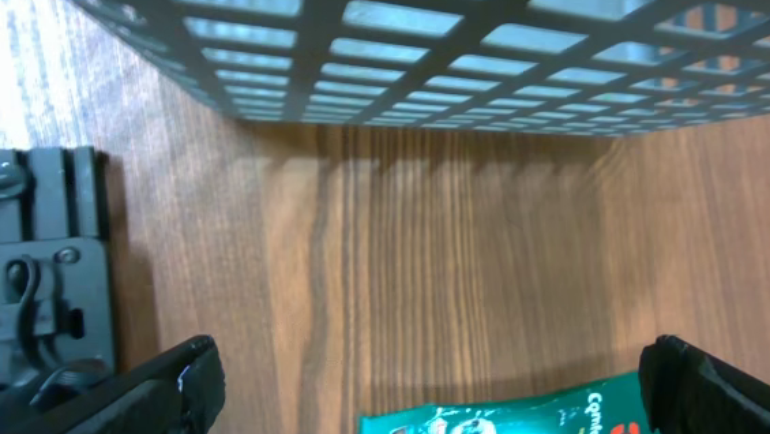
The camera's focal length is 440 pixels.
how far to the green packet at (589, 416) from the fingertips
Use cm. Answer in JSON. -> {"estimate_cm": 30.7}
